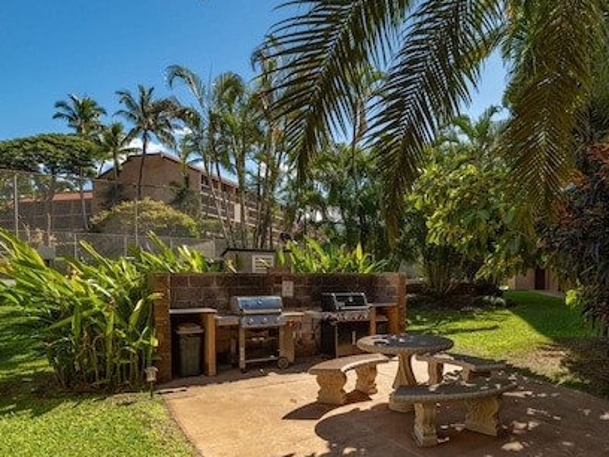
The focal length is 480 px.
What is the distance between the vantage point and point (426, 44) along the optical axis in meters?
3.54

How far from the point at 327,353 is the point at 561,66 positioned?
5.61m

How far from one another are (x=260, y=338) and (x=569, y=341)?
6085mm

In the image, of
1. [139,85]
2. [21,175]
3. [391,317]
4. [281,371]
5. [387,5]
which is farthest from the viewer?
[139,85]

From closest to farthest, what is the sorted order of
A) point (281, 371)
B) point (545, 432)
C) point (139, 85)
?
1. point (545, 432)
2. point (281, 371)
3. point (139, 85)

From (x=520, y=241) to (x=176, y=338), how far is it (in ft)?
17.0

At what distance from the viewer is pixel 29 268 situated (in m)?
5.84

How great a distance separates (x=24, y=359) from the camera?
749 centimetres

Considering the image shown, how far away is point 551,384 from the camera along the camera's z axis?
19.7ft

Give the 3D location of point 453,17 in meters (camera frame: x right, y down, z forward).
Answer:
(1.10, -1.56, 3.51)

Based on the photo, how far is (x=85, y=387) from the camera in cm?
569

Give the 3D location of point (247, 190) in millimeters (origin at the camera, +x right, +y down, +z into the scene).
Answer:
(-2467, -1632, 20544)

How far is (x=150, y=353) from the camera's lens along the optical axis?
5870 millimetres

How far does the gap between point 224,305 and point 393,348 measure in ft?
9.42

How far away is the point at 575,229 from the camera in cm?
517

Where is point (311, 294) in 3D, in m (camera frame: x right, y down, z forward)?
(0.11, 1.10, 7.88)

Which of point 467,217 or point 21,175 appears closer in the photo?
point 467,217

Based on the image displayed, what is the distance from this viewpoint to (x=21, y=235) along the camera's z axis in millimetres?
11893

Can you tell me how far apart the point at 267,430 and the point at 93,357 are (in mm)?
2453

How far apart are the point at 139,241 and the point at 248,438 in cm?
1100

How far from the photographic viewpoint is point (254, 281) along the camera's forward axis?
285 inches

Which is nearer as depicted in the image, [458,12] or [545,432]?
[458,12]

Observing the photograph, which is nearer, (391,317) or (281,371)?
(281,371)
